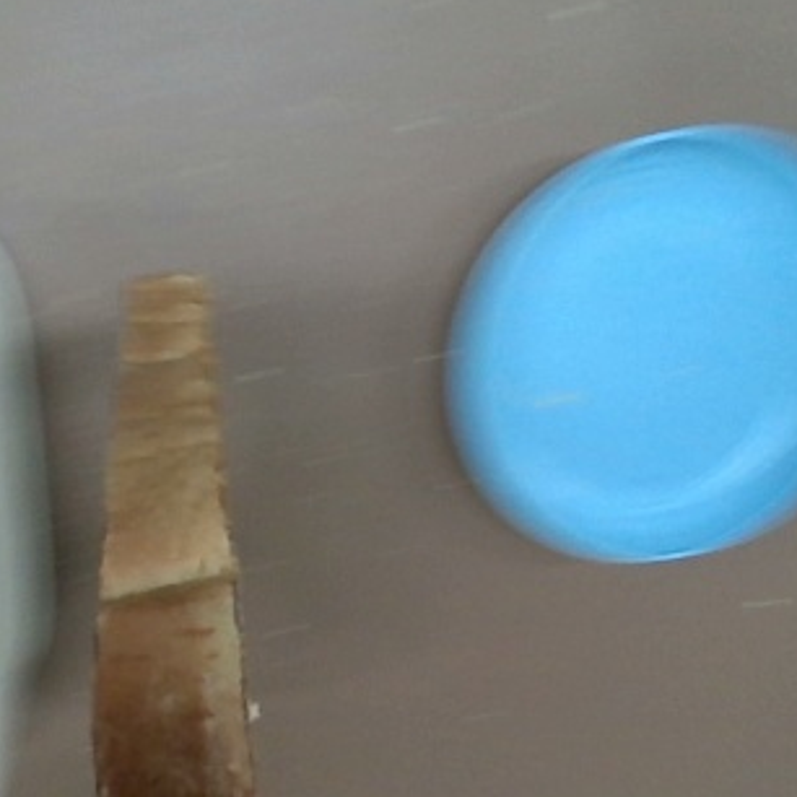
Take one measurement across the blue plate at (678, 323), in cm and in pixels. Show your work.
True span ≈ 19.8 cm
Edges: (676, 131), (676, 556)
Span in the image = 556 - 131 = 425 px
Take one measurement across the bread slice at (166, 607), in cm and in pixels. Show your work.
True span ≈ 1.8 cm
Edges: (98, 614), (235, 601)
Span in the image = √((235 - 98)² + (614 - 601)²) = 138 px
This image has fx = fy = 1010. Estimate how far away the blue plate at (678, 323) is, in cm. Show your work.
Depth = focal length × true span / span in the image = 1010 × 19.8 / 425 = 47.1 cm
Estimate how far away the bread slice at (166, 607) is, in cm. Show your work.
Depth = focal length × true span / span in the image = 1010 × 1.8 / 138 = 13.2 cm
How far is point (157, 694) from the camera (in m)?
0.122
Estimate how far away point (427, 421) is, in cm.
47.5
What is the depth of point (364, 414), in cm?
47.0
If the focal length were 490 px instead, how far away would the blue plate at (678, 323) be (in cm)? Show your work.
Depth = focal length × true span / span in the image = 490 × 19.8 / 425 = 22.8 cm
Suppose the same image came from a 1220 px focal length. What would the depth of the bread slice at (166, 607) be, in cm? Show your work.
Depth = focal length × true span / span in the image = 1220 × 1.8 / 138 = 15.9 cm
